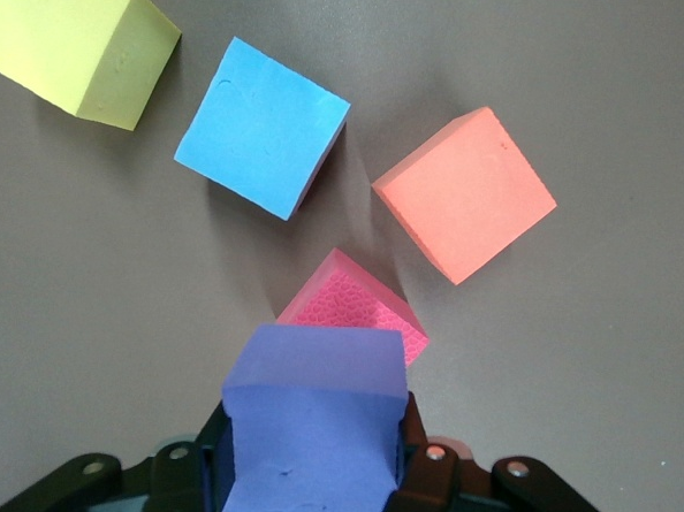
Is there a purple block in view?
Yes.
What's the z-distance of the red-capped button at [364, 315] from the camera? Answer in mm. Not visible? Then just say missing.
missing
Find a light blue block. Give the pixel, then the depth in mm. Not visible? Then just say missing.
[261, 128], 203 millimetres
Which is nearer to the camera, would you say: the surface at [320, 322] or the surface at [258, 423]?
The surface at [258, 423].
Do you see a red block anywhere?
Yes.
I want to know how far the yellow block is from the camera. Answer in mm. Not visible? Then just say missing.
Approximately 193 millimetres.
